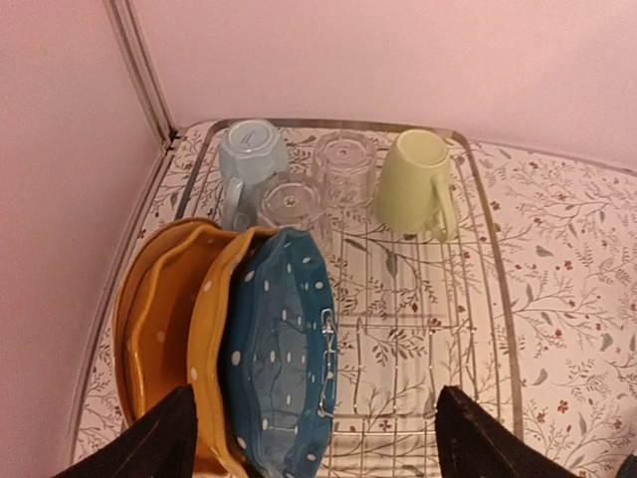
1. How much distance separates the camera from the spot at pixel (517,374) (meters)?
Around 0.318 meters.
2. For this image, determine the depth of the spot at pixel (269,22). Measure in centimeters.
Around 40.5 centimeters.
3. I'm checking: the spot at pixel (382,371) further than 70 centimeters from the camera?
No.
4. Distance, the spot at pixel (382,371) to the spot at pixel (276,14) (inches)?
Around 18.3 inches.
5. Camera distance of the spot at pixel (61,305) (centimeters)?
Around 33.6 centimeters.
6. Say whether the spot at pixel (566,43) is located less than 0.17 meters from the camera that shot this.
No.
